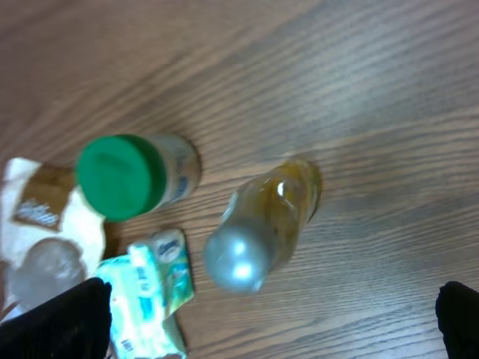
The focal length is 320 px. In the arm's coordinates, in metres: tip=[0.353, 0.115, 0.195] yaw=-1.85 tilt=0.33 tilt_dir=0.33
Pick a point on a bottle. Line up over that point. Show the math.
Bottle: pixel (249, 247)
Spot straight below the gripper: (327, 181)
Gap right in the picture ≈ -0.022 m
Gap up in the picture ≈ -0.002 m
Picture right, in the arm's axes = (cos(yaw), sin(yaw)) = (cos(-1.85), sin(-1.85)) = (-0.276, -0.961)
Picture up, in the arm's axes = (-sin(yaw), cos(yaw)) = (0.961, -0.276)
Move = gap right · picture right + gap up · picture up = -0.022 · (-0.276, -0.961) + (-0.002) · (0.961, -0.276) = (0.004, 0.022) m
Target = tip + move = (0.353, 0.115) + (0.004, 0.022) = (0.357, 0.137) m
Length of the move = √(0.004² + 0.022²) = 0.022 m
Lined up already (within 0.02 m)? 0.022 ≥ 0.02, so no
